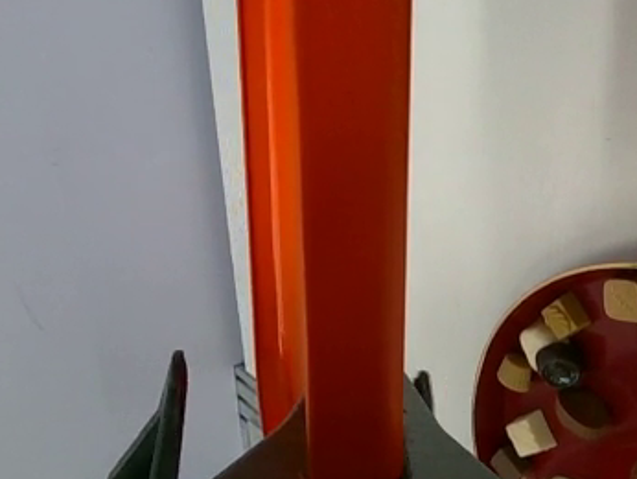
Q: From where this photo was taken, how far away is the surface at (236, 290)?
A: Its depth is about 0.893 metres.
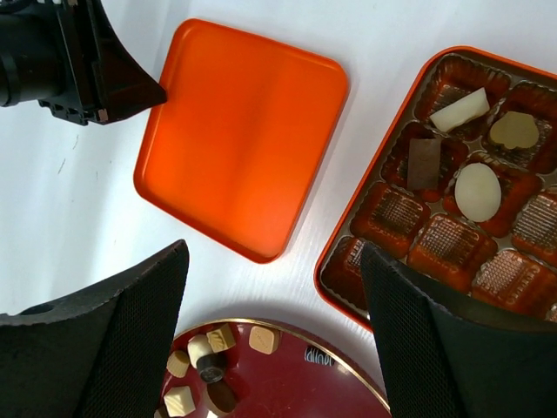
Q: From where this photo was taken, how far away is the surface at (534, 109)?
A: Its depth is about 0.205 metres.
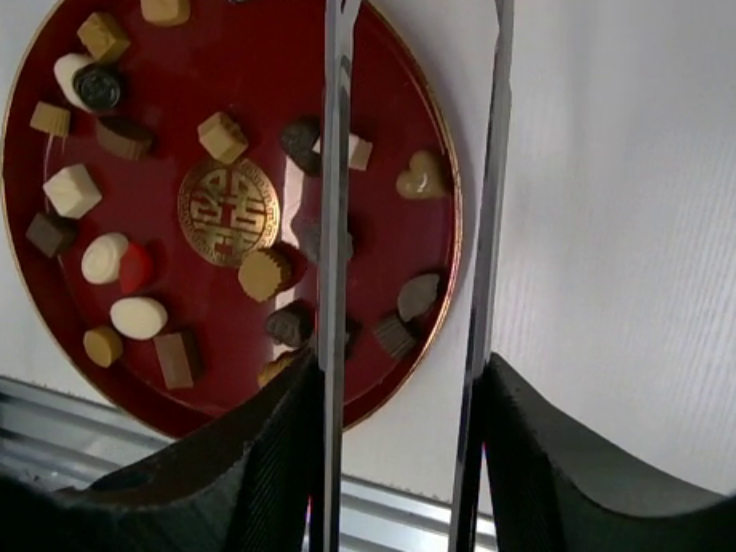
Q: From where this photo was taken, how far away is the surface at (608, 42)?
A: Its depth is about 0.306 metres.
